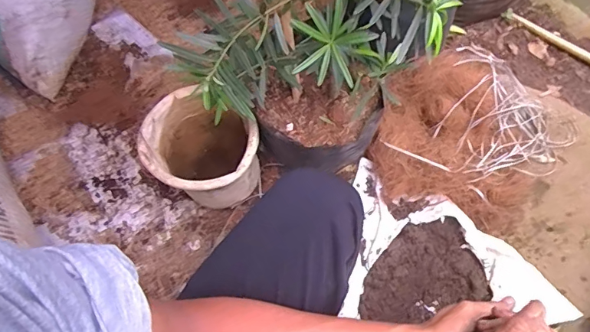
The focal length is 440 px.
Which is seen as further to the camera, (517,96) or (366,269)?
(517,96)

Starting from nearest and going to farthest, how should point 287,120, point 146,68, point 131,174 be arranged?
1. point 287,120
2. point 131,174
3. point 146,68

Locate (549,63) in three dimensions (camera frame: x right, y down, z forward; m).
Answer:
(0.620, -0.251, 1.074)

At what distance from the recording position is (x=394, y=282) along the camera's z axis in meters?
0.78

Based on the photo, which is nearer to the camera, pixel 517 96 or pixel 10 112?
pixel 517 96

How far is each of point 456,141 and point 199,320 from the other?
61.1 cm

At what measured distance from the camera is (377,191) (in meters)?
0.85

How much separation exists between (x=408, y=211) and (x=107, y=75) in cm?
78.5

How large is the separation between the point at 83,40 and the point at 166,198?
19.89 inches

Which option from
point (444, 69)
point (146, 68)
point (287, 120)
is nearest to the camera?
point (287, 120)

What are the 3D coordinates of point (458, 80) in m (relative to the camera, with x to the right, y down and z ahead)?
(0.315, -0.164, 0.848)

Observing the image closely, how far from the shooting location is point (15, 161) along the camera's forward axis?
96.2 centimetres

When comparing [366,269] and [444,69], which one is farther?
[444,69]

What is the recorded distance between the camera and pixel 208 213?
92.3 centimetres

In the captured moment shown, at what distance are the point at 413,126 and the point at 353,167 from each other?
0.14 m

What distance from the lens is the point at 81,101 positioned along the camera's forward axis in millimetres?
1047

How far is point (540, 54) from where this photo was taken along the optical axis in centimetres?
108.5

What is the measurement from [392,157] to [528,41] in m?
0.56

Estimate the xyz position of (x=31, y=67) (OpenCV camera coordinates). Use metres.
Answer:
(-0.601, -0.224, 1.002)

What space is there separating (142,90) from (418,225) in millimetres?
702

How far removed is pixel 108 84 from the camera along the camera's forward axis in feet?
3.51

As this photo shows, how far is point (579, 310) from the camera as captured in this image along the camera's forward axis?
2.491ft

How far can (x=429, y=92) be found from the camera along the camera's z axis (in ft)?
2.89
